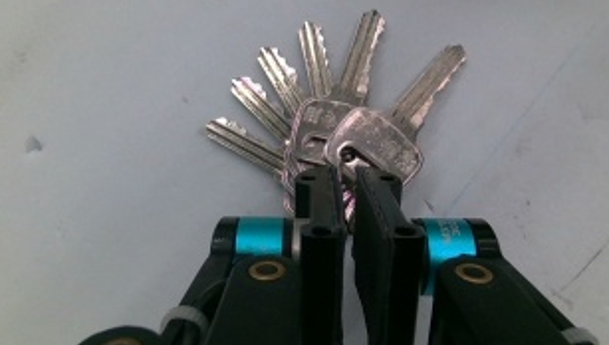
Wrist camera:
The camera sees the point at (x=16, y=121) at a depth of 14.5 cm.
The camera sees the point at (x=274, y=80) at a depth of 13.3 cm.
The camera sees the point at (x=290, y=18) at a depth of 13.6 cm.
